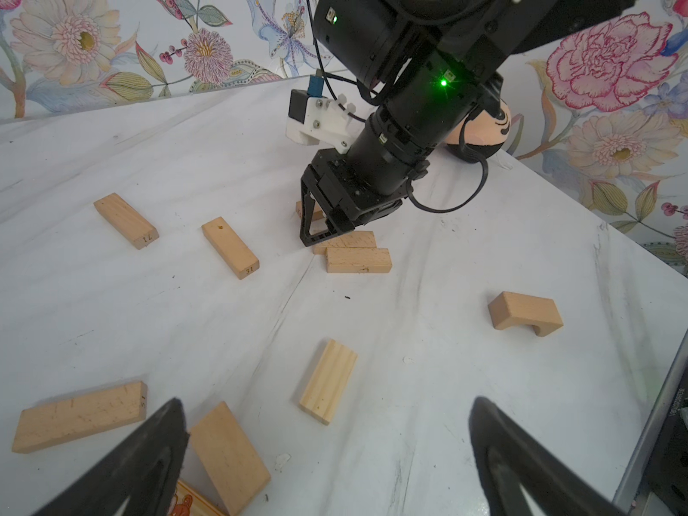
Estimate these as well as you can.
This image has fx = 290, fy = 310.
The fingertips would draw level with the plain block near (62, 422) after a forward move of 0.073 meters.
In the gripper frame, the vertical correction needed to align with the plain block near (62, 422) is 0.106 meters down.
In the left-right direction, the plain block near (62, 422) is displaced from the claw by 0.187 meters to the left.
